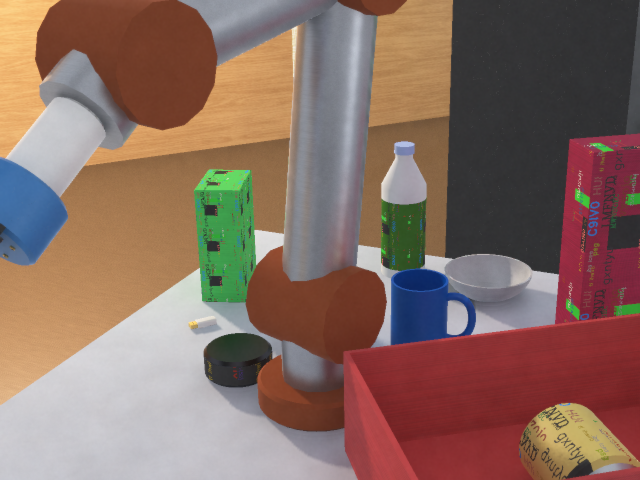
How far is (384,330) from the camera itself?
4.111 ft

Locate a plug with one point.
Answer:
[203,322]

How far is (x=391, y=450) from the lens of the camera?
798 mm

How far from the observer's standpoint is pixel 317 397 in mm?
1028

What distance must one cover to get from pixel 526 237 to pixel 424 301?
1235 mm

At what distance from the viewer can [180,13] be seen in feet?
2.52

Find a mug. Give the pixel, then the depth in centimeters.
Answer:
[423,307], 113.5 centimeters

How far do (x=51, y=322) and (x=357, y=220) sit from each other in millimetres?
1864

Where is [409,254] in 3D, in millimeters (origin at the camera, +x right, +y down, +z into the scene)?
(135, 22, 1394)

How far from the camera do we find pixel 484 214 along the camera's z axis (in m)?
2.33

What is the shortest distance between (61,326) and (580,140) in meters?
1.90

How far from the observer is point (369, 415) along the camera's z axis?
865 millimetres

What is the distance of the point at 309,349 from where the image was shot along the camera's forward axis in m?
1.01

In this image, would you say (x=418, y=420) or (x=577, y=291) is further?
(x=577, y=291)

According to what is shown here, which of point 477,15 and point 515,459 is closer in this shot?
point 515,459

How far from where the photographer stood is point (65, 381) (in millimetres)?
1143

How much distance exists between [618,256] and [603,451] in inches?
13.08

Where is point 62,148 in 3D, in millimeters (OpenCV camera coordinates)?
(-207, -74, 741)

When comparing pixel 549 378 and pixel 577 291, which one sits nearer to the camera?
pixel 549 378
